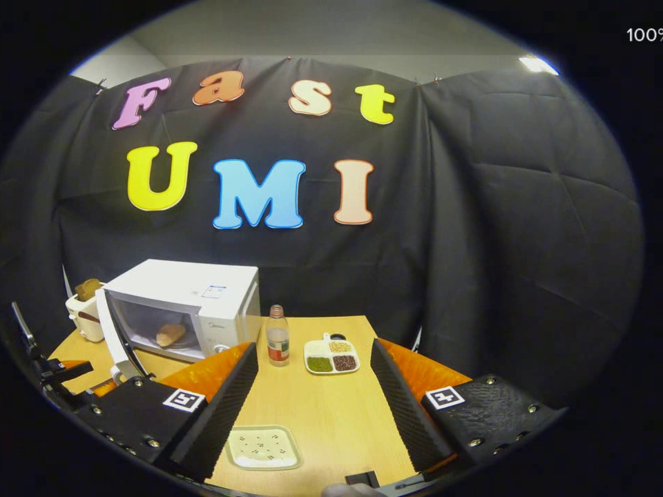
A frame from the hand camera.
The spot at column 343, row 192 vs the spot at column 391, row 311: is the first one farther from the camera?
nope

How far does the spot at column 290, row 130 lie from the point of view of this shot, in millimetres?
784 mm

Need depth of the spot at column 197, row 149 from the camera. I need it in millimetres.
697 mm

How much distance separates the camera from the spot at column 389, row 324, in millimetres?
1043 mm

how far away is the spot at column 337, row 257 from the camera in this shot
I need it in millimetres.
944 mm

what depth is the spot at column 291, row 400 at
I need it in millimetres.
417 mm

